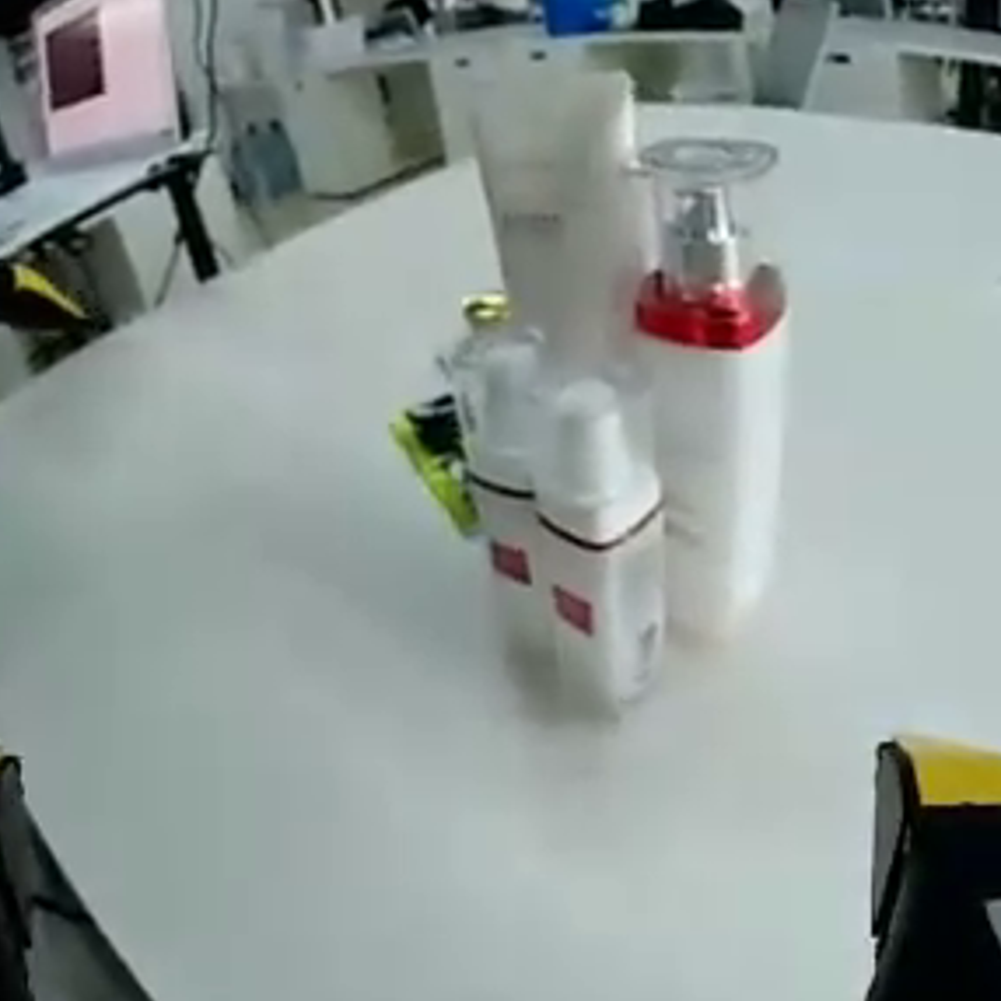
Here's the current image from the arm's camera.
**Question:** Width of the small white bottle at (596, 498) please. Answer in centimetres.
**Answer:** 3.3

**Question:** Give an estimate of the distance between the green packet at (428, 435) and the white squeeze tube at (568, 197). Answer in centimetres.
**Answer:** 20.5

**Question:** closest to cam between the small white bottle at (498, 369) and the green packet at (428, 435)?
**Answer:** small white bottle

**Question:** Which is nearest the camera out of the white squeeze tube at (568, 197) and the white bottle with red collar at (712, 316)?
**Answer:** white bottle with red collar

